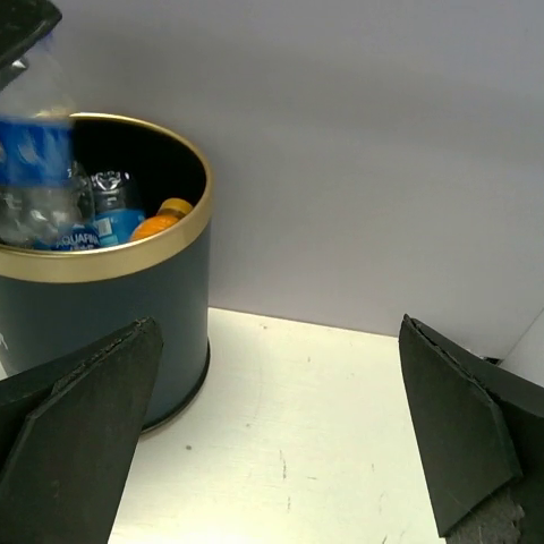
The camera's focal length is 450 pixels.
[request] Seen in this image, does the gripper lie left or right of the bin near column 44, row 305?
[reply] Right.
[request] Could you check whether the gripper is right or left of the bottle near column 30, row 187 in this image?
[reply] Right.
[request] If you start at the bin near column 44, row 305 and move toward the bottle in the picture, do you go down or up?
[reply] Up.
